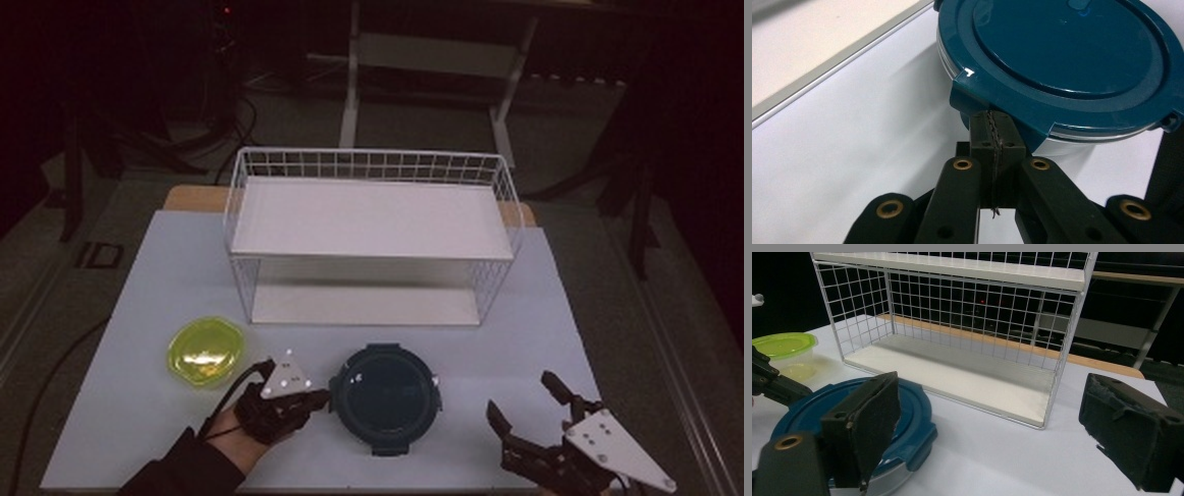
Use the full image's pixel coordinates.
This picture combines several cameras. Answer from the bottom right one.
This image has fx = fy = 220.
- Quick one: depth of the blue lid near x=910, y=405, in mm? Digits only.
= 252
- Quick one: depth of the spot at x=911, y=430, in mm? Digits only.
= 218
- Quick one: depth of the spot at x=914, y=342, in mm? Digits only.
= 513
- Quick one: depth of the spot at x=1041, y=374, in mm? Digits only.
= 417
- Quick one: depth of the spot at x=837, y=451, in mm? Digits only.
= 62
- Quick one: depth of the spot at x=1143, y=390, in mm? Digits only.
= 411
